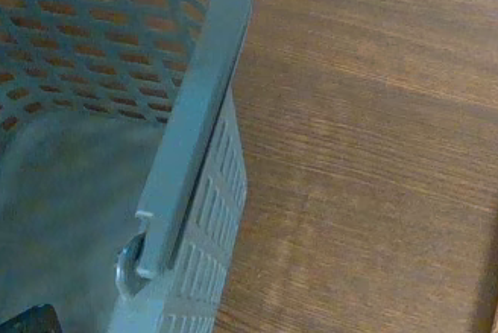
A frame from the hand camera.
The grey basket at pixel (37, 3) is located 30.7cm from the end effector's fingertips.
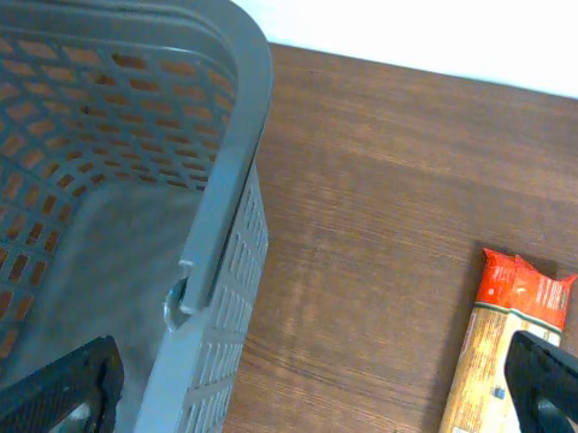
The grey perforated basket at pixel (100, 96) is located 31.3cm from the end effector's fingertips.
